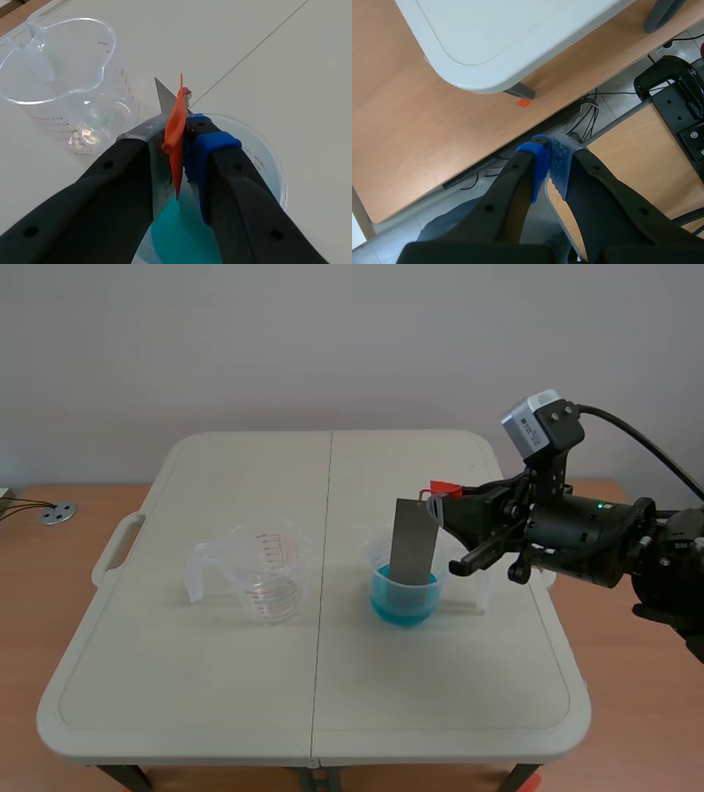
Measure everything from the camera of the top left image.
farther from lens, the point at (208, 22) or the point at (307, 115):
The point at (208, 22).
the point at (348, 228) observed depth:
22.7 centimetres.
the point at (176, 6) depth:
40.7 centimetres.
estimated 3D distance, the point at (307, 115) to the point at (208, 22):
16.5 centimetres.
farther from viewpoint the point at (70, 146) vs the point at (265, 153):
The point at (70, 146).
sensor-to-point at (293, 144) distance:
27.3 centimetres.
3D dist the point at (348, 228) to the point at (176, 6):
30.9 centimetres.
